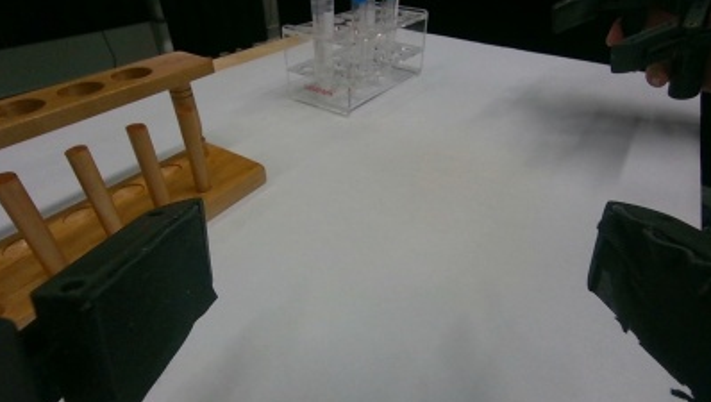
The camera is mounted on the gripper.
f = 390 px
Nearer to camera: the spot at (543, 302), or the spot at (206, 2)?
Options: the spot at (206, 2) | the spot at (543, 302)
the spot at (543, 302)
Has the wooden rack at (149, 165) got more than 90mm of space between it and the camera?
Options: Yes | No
Yes
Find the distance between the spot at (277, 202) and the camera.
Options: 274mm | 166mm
274mm
